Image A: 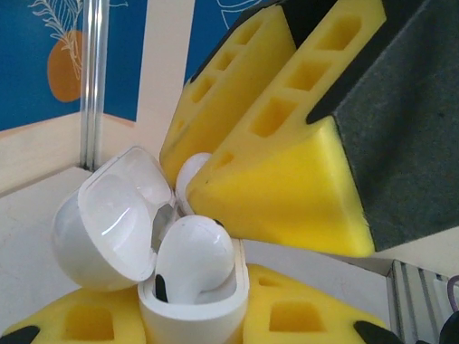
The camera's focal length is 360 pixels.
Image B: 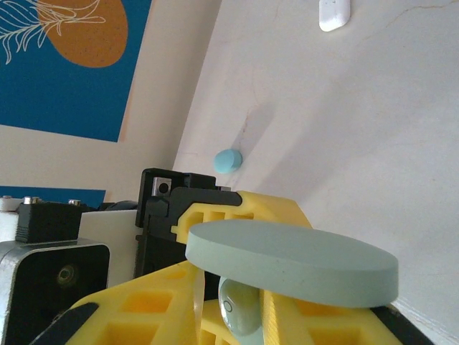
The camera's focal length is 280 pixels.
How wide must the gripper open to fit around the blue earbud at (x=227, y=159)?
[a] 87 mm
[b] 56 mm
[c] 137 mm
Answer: [b] 56 mm
